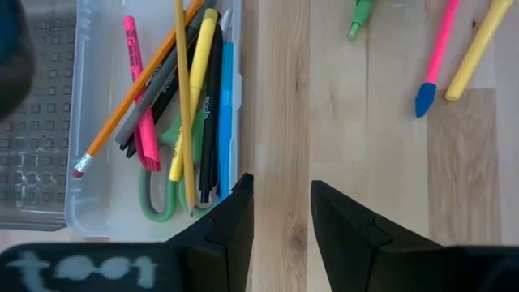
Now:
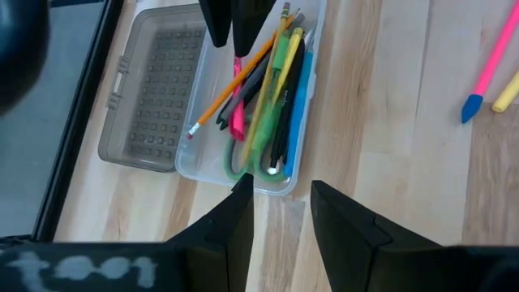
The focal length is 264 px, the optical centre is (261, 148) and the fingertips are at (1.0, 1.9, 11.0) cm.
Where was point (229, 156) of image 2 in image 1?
[145, 192]
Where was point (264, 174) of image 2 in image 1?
[197, 211]
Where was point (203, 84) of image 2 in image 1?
[89, 94]
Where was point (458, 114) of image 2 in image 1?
[411, 107]
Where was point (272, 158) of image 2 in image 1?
[202, 190]
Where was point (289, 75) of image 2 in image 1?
[207, 73]
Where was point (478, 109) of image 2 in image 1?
[432, 100]
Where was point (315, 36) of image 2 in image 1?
[234, 18]
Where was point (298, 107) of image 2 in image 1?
[224, 118]
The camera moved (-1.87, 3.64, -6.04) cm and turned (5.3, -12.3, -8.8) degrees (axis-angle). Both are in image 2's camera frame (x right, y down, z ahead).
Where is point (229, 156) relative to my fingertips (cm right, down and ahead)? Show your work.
In image 1: (145, 192)
Lens distortion: small
Without the rotation = (145, 192) rotated by (-5.3, 12.3, 8.8) degrees = (199, 200)
Parallax in y = 200 - 156 = 44 px
Pixels from centre = 200 - 148 = 52 px
Depth = (focal length × move down - pixels from centre × move ahead) / parallax = (264 × 3.64 - 52 × (-6.04)) / 44 = (960.96 - (-314.08)) / 44 = 1275.04 / 44 = 29.0 cm
Right of the camera = (x - centre x) × depth / focal length = (229 - 261) × 29.0 / 264 = -3.5 cm
Down from the camera = (y - centre y) × depth / focal length = (156 - 148) × 29.0 / 264 = 0.9 cm
From the fingertips = (right, down, depth) - fingertips = (-3.5, 0.9, 29.0) - (1.0, 1.9, 11.0) = (-4.5, -1.0, 18.0) cm
Between the fingers? no
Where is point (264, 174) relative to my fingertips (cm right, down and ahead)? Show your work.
In image 1: (197, 211)
Lens distortion: small
Without the rotation = (197, 211) rotated by (-5.3, 12.3, 8.8) degrees = (243, 229)
Parallax in y = 229 - 174 = 55 px
Pixels from centre = 229 - 148 = 81 px
Depth = (focal length × move down - pixels from centre × move ahead) / parallax = (264 × 3.64 - 81 × (-6.04)) / 55 = (960.96 - (-489.24)) / 55 = 1450.2 / 55 = 26.4 cm
Right of the camera = (x - centre x) × depth / focal length = (264 - 261) × 26.4 / 264 = 0.3 cm
Down from the camera = (y - centre y) × depth / focal length = (174 - 148) × 26.4 / 264 = 2.6 cm
From the fingertips = (right, down, depth) - fingertips = (0.3, 2.6, 26.4) - (1.0, 1.9, 11.0) = (-0.7, 0.7, 15.4) cm
Between the fingers? no
